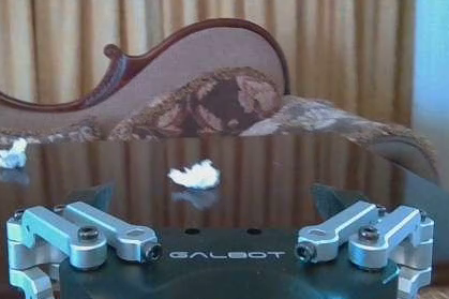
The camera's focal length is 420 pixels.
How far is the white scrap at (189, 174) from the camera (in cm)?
50.2
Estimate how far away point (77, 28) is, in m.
2.352
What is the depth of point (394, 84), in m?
2.602
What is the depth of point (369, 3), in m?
2.558
